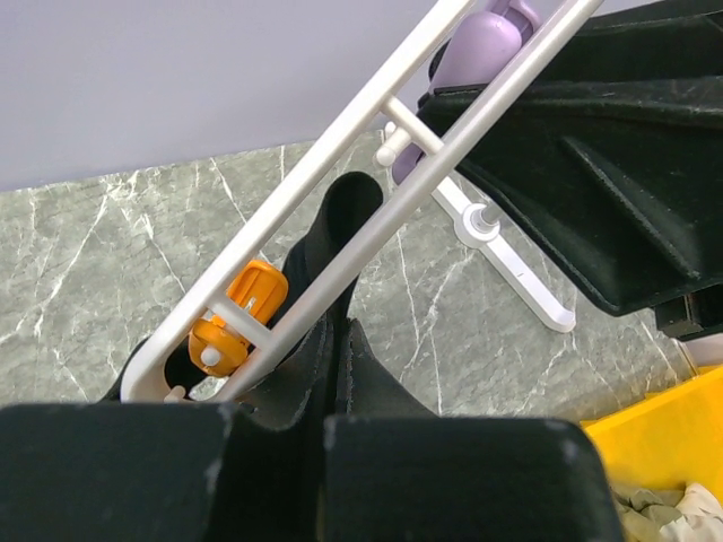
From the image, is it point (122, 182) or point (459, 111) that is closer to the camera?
point (459, 111)

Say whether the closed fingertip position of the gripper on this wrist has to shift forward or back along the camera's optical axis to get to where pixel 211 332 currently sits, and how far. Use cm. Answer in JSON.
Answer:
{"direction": "back", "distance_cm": 4.3}

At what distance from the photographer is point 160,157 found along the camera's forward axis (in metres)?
0.51

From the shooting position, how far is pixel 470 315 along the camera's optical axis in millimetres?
579

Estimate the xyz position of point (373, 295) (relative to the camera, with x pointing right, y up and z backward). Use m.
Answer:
(0.017, -0.026, -0.547)

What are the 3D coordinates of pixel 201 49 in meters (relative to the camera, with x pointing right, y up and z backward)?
(-0.146, 0.207, -0.404)

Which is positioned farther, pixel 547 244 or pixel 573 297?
pixel 573 297

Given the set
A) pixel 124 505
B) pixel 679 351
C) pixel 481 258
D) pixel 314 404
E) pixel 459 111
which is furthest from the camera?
pixel 679 351

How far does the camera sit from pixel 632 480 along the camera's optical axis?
565 millimetres

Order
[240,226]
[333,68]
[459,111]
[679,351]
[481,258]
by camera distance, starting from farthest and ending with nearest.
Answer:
[679,351]
[481,258]
[240,226]
[333,68]
[459,111]

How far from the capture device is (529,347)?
1.934 feet

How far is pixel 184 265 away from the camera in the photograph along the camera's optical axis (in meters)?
0.49

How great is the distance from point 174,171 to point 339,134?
1.588ft

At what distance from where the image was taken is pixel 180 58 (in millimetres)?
404

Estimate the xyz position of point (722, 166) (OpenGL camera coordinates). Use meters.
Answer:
(0.080, 0.024, -0.096)

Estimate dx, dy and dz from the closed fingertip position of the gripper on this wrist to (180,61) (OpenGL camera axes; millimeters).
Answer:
(-161, 215, -258)

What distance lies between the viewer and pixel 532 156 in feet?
0.36

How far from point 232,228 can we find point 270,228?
43.9 centimetres

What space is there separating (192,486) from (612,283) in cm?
12.4

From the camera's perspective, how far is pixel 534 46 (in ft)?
0.30

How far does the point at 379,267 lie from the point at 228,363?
0.46m

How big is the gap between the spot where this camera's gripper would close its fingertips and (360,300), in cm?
39.0

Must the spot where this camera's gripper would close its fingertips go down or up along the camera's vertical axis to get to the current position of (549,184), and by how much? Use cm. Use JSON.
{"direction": "up", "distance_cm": 4.1}

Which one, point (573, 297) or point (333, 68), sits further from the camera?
point (573, 297)

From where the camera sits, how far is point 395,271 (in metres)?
0.57

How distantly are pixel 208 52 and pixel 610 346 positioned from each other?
63.2 centimetres
